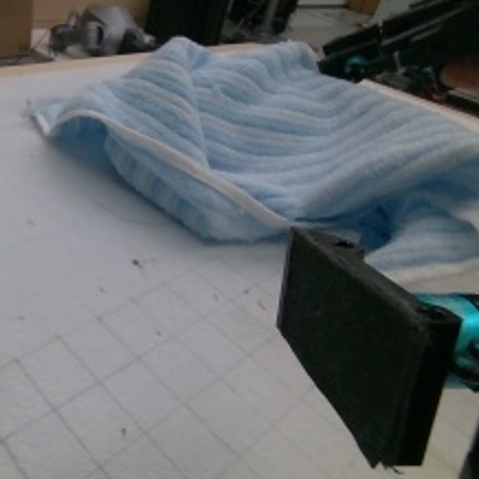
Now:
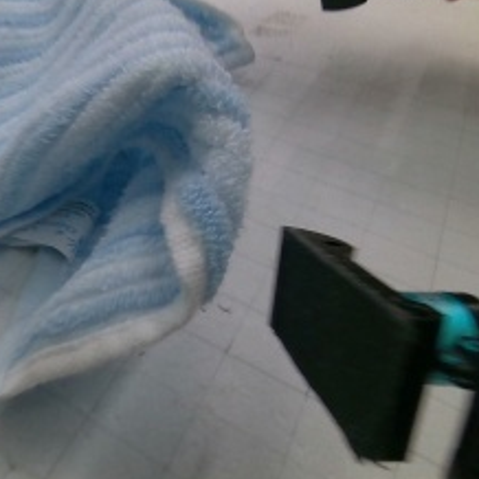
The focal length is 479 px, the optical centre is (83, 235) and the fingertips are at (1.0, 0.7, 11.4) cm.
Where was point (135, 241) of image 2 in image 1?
[433, 233]
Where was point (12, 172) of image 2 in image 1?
[346, 187]
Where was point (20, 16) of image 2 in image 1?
[311, 109]
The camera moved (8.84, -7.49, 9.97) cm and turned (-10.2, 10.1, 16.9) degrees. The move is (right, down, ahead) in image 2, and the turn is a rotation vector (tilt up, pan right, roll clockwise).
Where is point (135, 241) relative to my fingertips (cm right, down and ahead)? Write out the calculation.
Same point in image 1: (433, 233)
Lens distortion: small
Without the rotation = (433, 233) rotated by (10.2, -10.1, -16.9) degrees = (301, 69)
Shift in y = 69 - 241 = -172 px
Pixels from centre = 69 - 235 = -166 px
Depth = (focal length * move down - pixels from centre * move ahead) / shift = (479 * (-7.49) - (-166) * 9.97) / (-172) = (-3587.71 - (-1655.02)) / (-172) = -1932.69 / (-172) = 11.2 cm
Right of the camera = (x - centre x) * depth / focal length = (135 - 83) * 11.2 / 479 = 1.2 cm
Down from the camera = (y - centre y) * depth / focal length = (241 - 235) * 11.2 / 479 = 0.1 cm
Offset = (right, down, depth) - fingertips = (1.2, 0.1, 11.2) - (1.0, 0.7, 11.4) = (0.2, -0.6, -0.2) cm
Would closing now pinch that exact spot? yes
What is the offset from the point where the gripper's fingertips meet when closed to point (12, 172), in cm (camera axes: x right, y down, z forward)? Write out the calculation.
Same point in image 1: (346, 187)
Lens distortion: small
Without the rotation = (346, 187) rotated by (10.2, -10.1, -16.9) degrees = (219, 45)
Shift in x = 219 - 12 = 207 px
Pixels from centre = 219 - 83 = 136 px
Depth = (focal length * move right - pixels from centre * move ahead) / shift = (479 * 8.84 - 136 * 9.97) / 207 = (4234.36 - 1355.92) / 207 = 2878.44 / 207 = 13.9 cm
Right of the camera = (x - centre x) * depth / focal length = (12 - 83) * 13.9 / 479 = -2.1 cm
Down from the camera = (y - centre y) * depth / focal length = (172 - 235) * 13.9 / 479 = -1.8 cm
Offset = (right, down, depth) - fingertips = (-2.1, -1.8, 13.9) - (1.0, 0.7, 11.4) = (-3.1, -2.5, 2.5) cm
Would closing now pinch that exact spot? no
